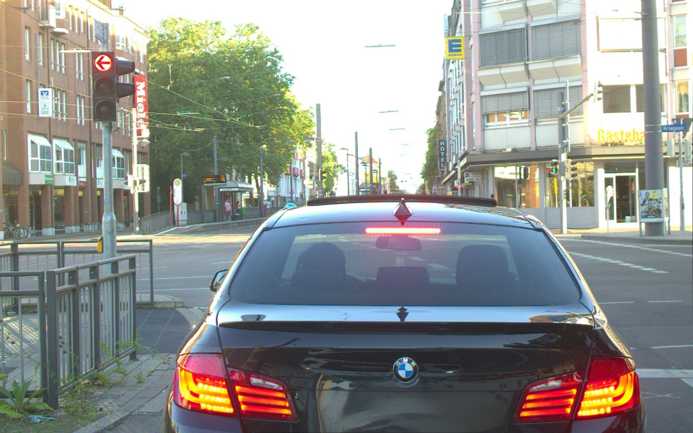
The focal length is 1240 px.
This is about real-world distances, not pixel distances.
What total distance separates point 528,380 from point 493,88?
58.2 meters

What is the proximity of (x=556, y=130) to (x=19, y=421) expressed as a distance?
5227cm

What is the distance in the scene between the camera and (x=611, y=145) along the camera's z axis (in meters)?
56.0

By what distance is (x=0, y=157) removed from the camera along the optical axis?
70.4 meters

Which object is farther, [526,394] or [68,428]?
[68,428]

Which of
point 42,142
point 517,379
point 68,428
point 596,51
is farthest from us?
point 42,142

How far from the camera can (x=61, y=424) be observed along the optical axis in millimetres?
7931

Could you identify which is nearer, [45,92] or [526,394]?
[526,394]

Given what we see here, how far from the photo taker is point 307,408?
3927 mm

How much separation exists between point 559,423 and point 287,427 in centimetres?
87

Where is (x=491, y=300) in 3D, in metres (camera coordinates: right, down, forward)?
(0.48, 0.29, 4.02)

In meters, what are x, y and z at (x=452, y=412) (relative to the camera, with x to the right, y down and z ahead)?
(0.35, 0.63, 3.94)

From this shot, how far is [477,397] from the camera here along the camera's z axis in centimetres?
392

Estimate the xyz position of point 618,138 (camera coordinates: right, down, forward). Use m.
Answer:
(12.43, -3.32, 56.03)

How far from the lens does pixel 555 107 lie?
5846cm

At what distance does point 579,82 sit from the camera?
177 ft

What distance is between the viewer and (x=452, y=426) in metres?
3.93

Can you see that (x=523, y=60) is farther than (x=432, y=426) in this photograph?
Yes

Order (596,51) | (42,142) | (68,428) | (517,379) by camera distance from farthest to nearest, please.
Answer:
(42,142), (596,51), (68,428), (517,379)

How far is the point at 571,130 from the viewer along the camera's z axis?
178ft

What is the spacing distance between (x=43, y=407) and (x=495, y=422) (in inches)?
206

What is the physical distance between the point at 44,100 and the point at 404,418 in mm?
76870

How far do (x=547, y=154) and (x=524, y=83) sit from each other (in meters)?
3.94
